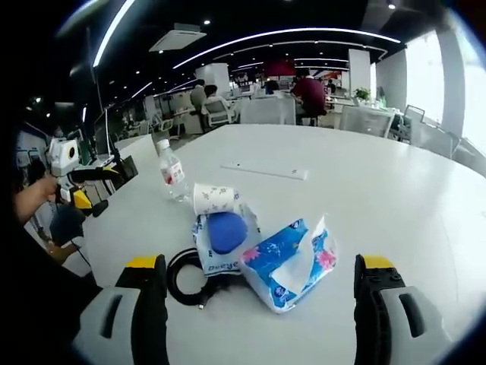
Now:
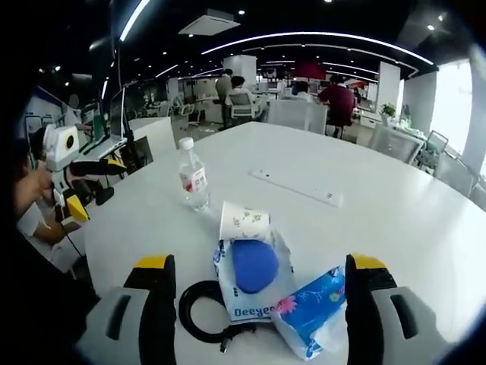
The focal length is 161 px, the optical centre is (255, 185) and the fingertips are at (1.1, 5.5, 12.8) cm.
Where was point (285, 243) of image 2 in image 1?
[251, 210]
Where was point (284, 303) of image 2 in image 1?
[248, 253]
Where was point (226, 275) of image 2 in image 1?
[203, 242]
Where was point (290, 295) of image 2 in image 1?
[254, 247]
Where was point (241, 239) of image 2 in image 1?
[214, 211]
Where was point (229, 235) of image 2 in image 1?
[202, 208]
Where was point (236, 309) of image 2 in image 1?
[210, 266]
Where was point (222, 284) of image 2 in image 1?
[199, 248]
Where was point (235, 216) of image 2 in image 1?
[204, 191]
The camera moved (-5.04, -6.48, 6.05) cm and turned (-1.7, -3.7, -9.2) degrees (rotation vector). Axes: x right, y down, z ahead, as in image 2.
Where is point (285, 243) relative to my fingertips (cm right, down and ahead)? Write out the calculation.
Same point in image 1: (251, 210)
Lens distortion: too large to triangulate
Depth by eye ≈ 28.6 cm
Right of the camera ≈ 5.6 cm
Down from the camera ≈ 11.1 cm
From the fingertips = (right, down, depth) - fingertips = (5.6, 11.1, 28.6) - (1.1, 5.5, 12.8) = (4.5, 5.6, 15.8) cm
Between the fingers? no
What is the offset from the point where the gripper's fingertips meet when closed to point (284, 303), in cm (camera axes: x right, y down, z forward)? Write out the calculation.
Same point in image 1: (248, 253)
Lens distortion: too large to triangulate
Depth by eye ≈ 16.9 cm
Right of the camera ≈ 3.8 cm
Down from the camera ≈ 15.8 cm
From the fingertips = (right, down, depth) - fingertips = (3.8, 15.8, 16.9) - (1.1, 5.5, 12.8) = (2.7, 10.3, 4.1) cm
Between the fingers? no
